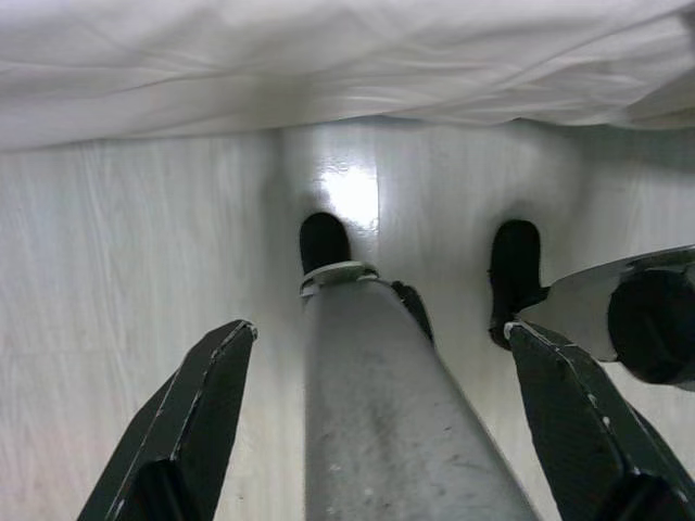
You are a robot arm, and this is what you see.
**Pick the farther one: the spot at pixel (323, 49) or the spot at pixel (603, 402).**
spot at pixel (323, 49)

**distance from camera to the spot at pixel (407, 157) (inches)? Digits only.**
24.1

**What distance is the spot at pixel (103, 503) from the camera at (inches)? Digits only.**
2.5

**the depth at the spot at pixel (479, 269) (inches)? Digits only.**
24.8

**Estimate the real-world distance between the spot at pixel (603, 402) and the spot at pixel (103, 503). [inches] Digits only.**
3.2

